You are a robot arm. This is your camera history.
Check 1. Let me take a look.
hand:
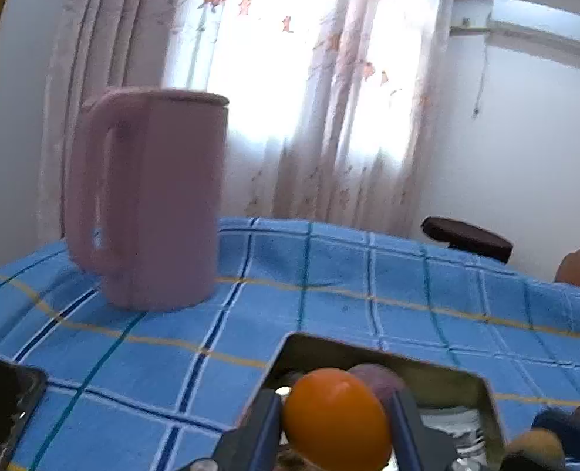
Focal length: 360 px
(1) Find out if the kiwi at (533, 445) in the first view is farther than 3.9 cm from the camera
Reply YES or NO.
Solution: YES
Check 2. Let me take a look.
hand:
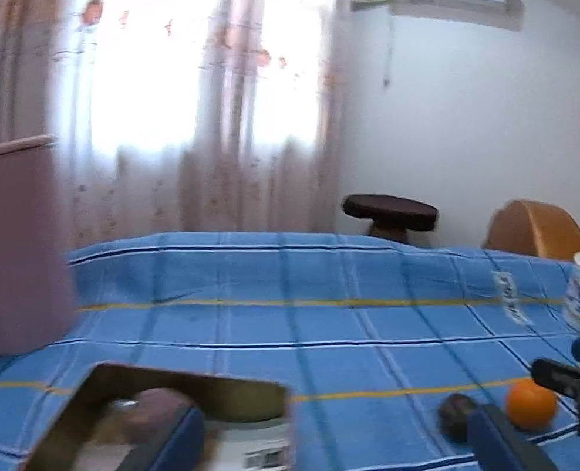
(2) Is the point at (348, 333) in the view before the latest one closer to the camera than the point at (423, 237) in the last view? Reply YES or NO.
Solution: YES
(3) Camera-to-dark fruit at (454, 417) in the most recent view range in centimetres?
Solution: 21.1 cm
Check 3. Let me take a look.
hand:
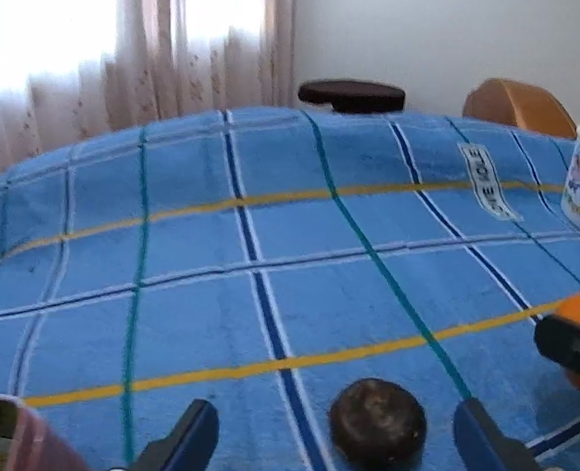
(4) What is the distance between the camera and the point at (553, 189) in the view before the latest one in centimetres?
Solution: 201.8 cm
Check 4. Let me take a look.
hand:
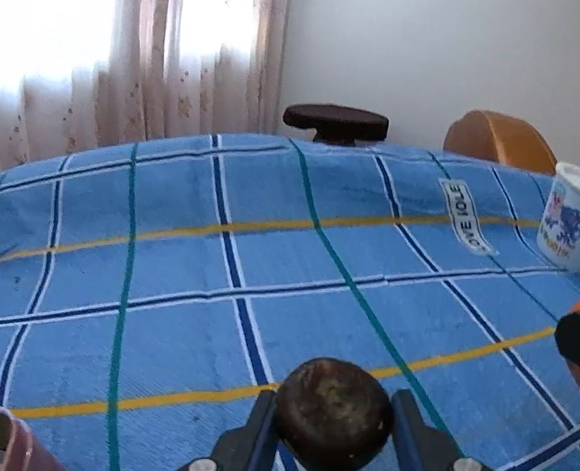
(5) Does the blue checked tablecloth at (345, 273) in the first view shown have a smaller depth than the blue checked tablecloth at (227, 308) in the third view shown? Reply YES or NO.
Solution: NO
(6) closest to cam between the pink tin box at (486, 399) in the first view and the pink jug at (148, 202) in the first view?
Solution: the pink tin box
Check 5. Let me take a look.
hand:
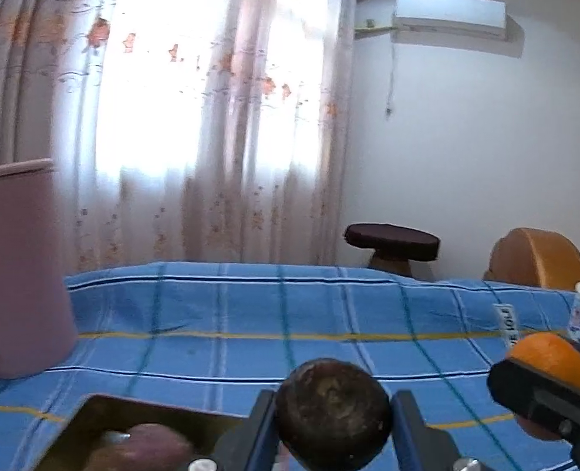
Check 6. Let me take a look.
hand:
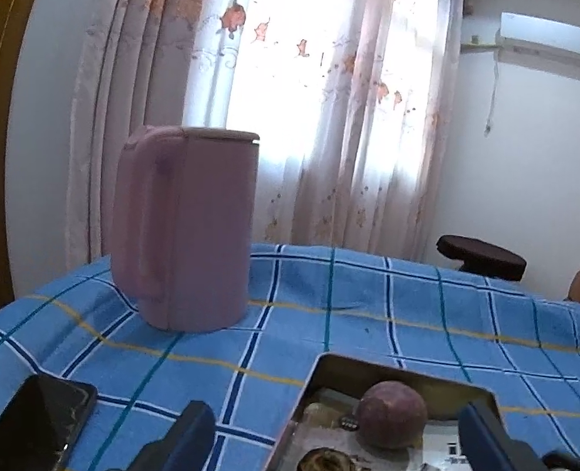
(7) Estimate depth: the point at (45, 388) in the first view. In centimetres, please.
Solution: 19.7 cm
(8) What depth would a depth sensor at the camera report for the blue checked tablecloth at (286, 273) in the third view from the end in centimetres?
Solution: 25.1 cm
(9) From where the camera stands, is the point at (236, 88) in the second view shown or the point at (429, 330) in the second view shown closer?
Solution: the point at (429, 330) in the second view shown
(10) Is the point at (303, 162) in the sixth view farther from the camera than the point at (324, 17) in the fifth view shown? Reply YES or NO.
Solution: NO
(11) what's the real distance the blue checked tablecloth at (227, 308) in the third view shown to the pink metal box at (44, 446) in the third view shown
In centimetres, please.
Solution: 12.3 cm
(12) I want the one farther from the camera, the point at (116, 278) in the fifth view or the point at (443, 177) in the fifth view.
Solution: the point at (443, 177) in the fifth view
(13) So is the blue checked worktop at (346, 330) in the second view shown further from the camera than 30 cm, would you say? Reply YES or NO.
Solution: YES
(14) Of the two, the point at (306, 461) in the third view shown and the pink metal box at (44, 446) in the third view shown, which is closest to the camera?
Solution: the pink metal box at (44, 446) in the third view shown
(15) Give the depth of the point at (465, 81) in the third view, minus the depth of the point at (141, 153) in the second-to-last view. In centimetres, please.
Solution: 83.2 cm
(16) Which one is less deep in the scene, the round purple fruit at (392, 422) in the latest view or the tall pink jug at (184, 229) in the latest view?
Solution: the round purple fruit
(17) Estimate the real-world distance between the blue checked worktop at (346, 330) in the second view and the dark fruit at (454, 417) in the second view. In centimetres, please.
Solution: 16.3 cm
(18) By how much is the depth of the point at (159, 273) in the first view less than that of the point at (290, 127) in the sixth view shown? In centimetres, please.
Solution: 98.7 cm
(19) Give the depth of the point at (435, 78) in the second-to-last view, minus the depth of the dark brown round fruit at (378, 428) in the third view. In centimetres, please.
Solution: 219.1 cm
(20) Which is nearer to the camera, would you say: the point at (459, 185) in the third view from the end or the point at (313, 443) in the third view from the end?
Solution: the point at (313, 443) in the third view from the end
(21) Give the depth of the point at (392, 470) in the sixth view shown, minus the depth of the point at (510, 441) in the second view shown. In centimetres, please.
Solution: 13.1 cm
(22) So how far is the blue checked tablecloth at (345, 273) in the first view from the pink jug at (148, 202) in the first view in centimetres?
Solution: 24.5 cm
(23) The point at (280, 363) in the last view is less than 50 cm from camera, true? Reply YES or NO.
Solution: YES
